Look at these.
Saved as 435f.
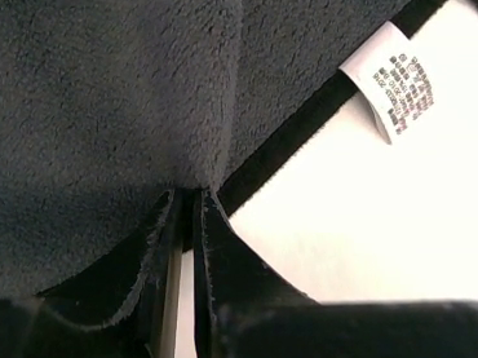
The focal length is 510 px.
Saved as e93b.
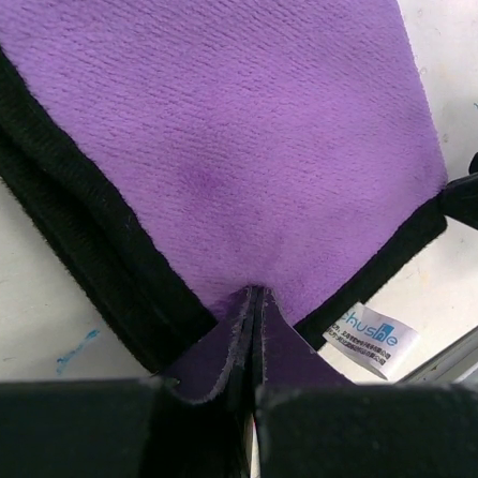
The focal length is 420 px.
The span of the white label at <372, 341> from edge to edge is 0.02 meters.
